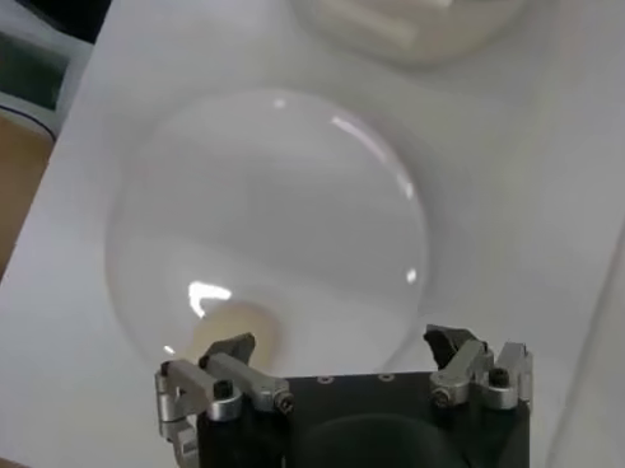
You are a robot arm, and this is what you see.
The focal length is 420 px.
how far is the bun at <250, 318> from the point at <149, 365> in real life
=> about 10.8 cm
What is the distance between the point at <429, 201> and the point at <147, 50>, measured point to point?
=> about 32.6 cm
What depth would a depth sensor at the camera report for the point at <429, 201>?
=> about 44.3 cm
